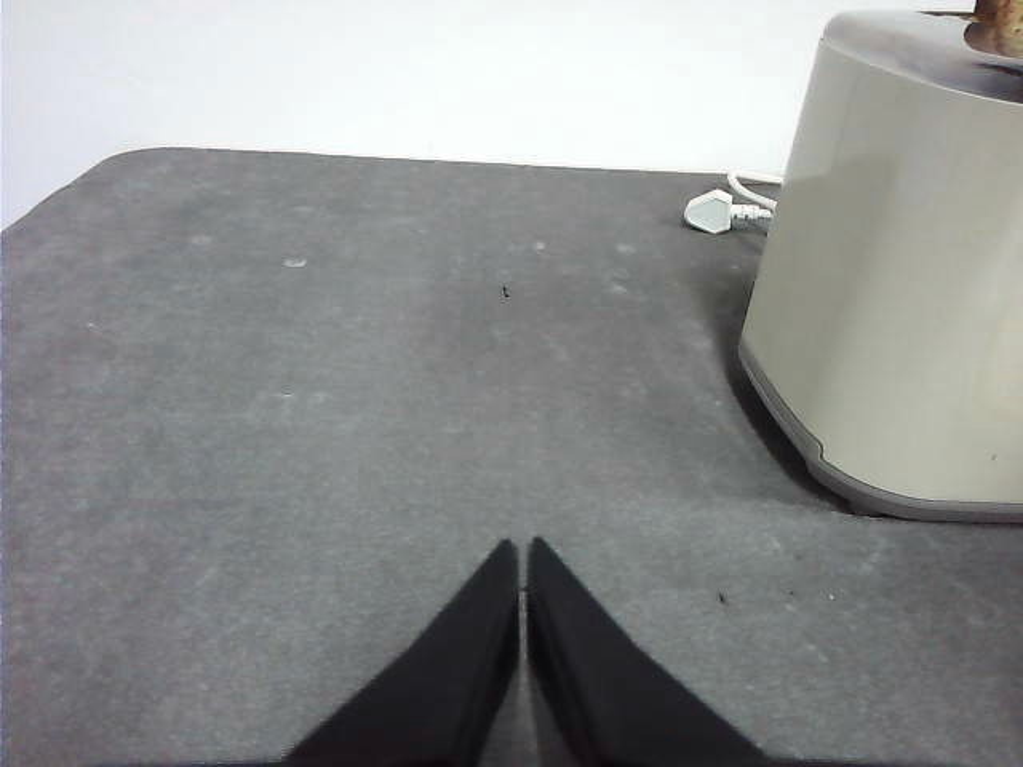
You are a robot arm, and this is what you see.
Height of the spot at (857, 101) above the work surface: 0.159 m
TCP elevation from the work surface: 0.119 m
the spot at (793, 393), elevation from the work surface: 0.037 m
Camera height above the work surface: 0.211 m
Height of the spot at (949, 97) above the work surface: 0.170 m
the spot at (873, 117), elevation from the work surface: 0.156 m
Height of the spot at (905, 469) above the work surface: 0.036 m
